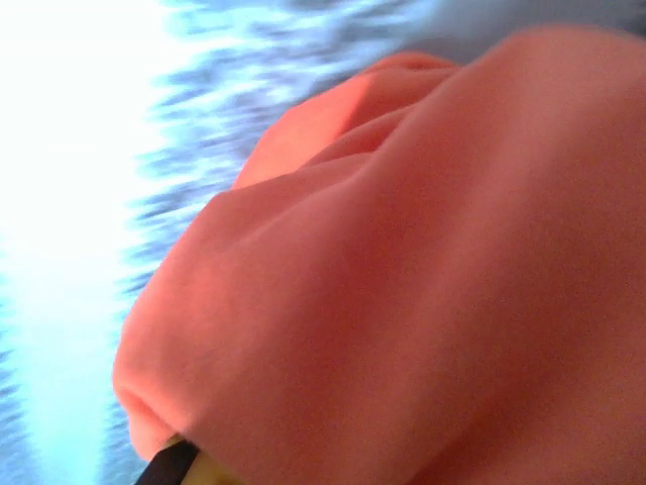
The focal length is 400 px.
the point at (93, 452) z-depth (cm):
42.0
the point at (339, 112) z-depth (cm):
13.3
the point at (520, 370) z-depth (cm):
6.8
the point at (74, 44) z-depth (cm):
12.4
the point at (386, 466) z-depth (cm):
5.9
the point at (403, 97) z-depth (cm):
12.7
